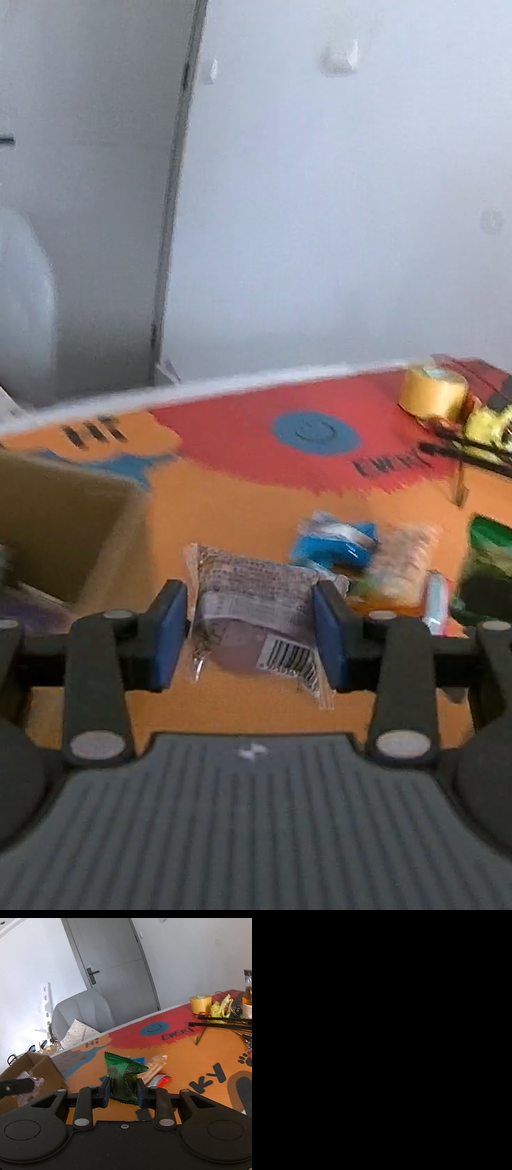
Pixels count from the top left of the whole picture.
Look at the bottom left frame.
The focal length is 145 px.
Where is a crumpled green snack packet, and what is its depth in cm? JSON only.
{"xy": [123, 1075], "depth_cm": 13.2}
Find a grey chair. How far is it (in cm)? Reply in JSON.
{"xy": [83, 1013], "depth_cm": 108.9}
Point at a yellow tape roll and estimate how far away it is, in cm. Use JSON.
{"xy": [200, 1004], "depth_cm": 40.8}
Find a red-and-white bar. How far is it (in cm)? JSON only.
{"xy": [159, 1081], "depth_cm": 23.3}
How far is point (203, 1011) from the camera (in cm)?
40.9
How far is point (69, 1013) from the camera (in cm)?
106.8
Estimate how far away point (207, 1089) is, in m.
0.200
